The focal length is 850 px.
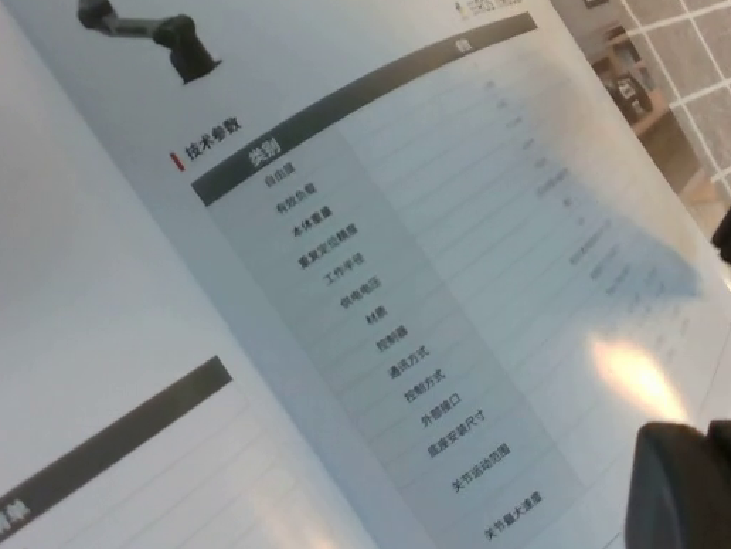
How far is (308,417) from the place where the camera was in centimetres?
24.4

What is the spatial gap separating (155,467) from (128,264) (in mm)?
55

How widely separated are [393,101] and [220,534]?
149 mm

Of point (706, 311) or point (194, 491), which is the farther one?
point (706, 311)

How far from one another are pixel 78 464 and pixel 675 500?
15.8 cm

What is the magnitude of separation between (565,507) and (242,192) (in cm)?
13.9

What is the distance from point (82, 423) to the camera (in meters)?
0.214

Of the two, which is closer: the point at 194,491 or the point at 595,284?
the point at 194,491

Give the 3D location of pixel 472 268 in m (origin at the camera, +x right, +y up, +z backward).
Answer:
(0.035, 0.002, -0.283)

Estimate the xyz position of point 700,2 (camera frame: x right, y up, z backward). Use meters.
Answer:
(0.178, 0.145, -0.459)

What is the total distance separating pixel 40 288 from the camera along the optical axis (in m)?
0.220

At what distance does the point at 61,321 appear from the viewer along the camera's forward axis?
220mm

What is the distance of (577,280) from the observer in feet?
1.001

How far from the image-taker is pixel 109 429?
217 mm

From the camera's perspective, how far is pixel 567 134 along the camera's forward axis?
33.0cm

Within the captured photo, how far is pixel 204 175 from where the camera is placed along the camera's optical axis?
0.812ft

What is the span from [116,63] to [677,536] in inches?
8.13

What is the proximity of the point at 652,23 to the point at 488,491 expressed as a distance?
0.274 meters

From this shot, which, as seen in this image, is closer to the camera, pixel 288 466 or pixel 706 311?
pixel 288 466

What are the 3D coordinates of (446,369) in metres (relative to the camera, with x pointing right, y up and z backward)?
(0.025, -0.030, -0.265)

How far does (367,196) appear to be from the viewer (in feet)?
0.891
